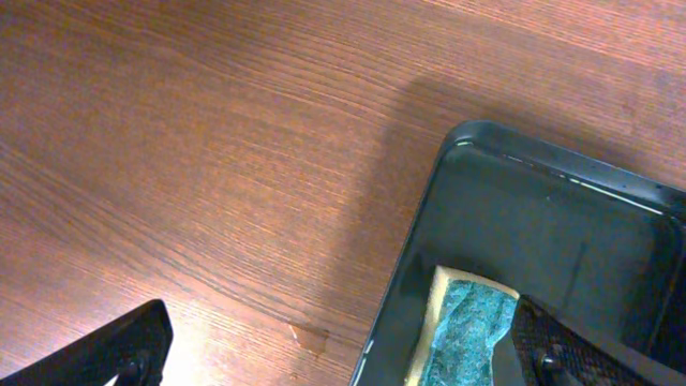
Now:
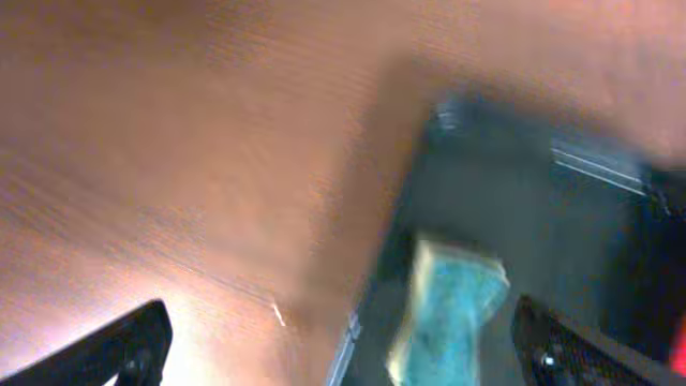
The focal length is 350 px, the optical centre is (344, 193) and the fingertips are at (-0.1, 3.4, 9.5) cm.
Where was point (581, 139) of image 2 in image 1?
[598, 168]
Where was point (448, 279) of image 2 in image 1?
[465, 307]
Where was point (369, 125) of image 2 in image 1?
[386, 149]
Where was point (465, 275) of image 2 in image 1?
[483, 302]
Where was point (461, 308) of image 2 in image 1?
[478, 337]
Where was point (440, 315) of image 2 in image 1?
[457, 345]
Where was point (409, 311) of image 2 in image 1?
[425, 340]
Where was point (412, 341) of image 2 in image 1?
[428, 370]
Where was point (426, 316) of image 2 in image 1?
[442, 345]
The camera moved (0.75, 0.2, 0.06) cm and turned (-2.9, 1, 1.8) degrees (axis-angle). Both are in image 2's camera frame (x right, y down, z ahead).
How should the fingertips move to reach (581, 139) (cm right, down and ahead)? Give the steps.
In image 1: (598, 168)
Lens distortion: small
Corrected for the turn = (598, 168) rotated by (2.9, -1, -1.8) degrees = (589, 143)
Shift in x = 589 - 581 = 8 px, too small to triangulate
Depth by eye: about 22.6 cm
Right of the camera: about 15.6 cm
Down from the camera: about -3.5 cm
Offset = (right, down, depth) - fingertips = (15.6, -3.5, 22.6) - (-0.1, 3.4, 9.5) = (15.7, -6.9, 13.1) cm
Between the fingers? no
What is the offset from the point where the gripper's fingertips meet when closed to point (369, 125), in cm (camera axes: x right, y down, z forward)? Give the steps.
In image 1: (386, 149)
Lens distortion: small
Corrected for the turn = (386, 149) rotated by (2.9, -1, -1.8) degrees = (378, 130)
Shift in x = 378 - 369 = 9 px, too small to triangulate
Depth by eye: about 25.7 cm
Right of the camera = (x - centre x) * depth / focal length = (369 - 344) * 25.7 / 350 = 1.8 cm
Down from the camera = (y - centre y) * depth / focal length = (125 - 193) * 25.7 / 350 = -5.0 cm
Offset = (right, down, depth) - fingertips = (1.8, -5.0, 25.7) - (-0.1, 3.4, 9.5) = (1.9, -8.4, 16.2) cm
Between the fingers? no
